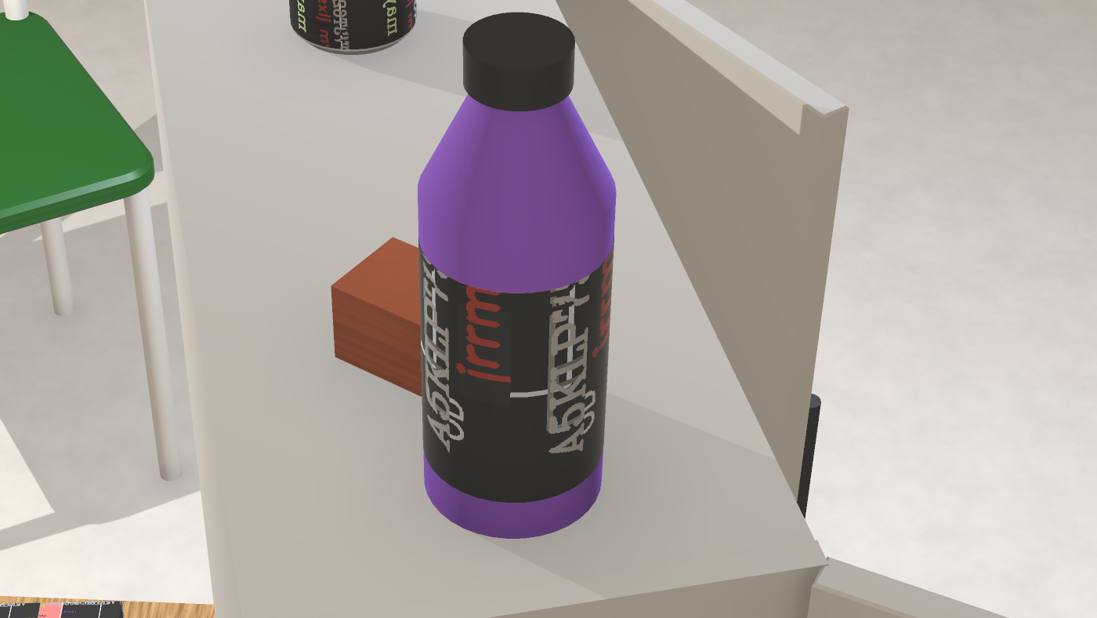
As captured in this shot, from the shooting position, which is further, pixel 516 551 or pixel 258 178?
pixel 258 178

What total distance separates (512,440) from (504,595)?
1.82 inches

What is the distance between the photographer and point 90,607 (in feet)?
4.02

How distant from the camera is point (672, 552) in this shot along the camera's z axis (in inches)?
23.83

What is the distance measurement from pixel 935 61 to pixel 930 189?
0.38 meters

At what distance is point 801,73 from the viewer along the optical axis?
3.29 m

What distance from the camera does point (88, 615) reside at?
1.22 m

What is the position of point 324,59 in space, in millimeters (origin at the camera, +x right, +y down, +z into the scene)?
(-93, -103, 828)

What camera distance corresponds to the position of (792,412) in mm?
900

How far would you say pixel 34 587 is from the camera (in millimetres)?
2334

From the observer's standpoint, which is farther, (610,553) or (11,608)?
(11,608)

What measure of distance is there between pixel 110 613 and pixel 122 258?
167.9 cm

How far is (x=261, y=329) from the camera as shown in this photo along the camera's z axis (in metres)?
0.69

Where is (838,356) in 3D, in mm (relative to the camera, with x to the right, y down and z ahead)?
(392, 64, 2705)

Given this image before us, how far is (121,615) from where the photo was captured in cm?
123.0

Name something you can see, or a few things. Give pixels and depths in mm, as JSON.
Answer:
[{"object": "bottle", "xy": [515, 289], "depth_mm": 550}]

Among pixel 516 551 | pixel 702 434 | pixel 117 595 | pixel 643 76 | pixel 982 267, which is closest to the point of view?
pixel 516 551

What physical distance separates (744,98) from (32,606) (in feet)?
2.02
